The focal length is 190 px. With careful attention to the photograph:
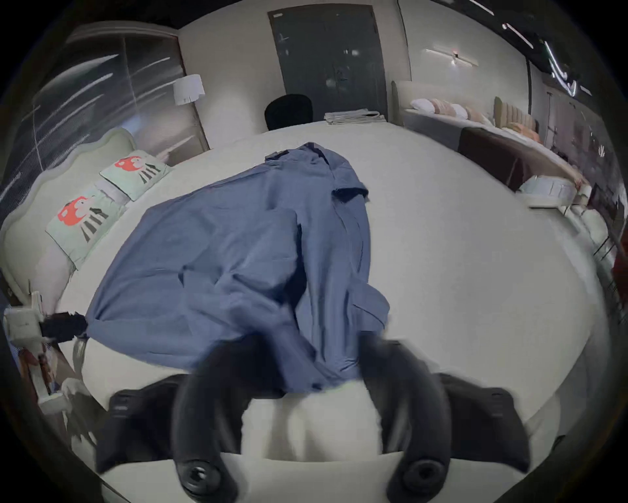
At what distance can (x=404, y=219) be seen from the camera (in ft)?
0.708

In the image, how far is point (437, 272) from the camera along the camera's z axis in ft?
0.517

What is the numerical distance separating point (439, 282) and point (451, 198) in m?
0.177

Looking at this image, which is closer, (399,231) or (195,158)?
(399,231)

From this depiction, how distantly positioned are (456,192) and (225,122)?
9.611ft

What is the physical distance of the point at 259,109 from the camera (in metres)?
2.018

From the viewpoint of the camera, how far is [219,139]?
7.158 ft

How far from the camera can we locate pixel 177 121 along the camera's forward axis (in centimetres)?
153.6

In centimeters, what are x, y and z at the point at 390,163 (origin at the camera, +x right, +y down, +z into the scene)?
(16.3, -19.1, 34.7)

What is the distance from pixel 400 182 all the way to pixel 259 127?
2.691m

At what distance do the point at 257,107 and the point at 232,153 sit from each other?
2.072 metres

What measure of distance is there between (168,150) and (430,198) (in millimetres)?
2487

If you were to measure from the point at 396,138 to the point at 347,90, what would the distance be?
236.9 cm

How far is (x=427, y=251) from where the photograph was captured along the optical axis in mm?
178

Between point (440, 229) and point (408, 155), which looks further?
point (408, 155)

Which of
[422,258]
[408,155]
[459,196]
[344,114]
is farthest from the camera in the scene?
[344,114]

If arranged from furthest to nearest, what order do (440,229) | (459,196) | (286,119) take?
(286,119) > (459,196) > (440,229)

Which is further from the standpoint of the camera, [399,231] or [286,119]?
[286,119]

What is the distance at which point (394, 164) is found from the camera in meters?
0.344

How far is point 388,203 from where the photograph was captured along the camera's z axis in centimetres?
24.3

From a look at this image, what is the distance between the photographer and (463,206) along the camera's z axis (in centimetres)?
22.2

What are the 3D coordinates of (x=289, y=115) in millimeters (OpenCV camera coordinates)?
(-233, -1324, 1475)

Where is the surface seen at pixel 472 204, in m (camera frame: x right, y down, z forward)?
(0.255, -0.077, 0.221)
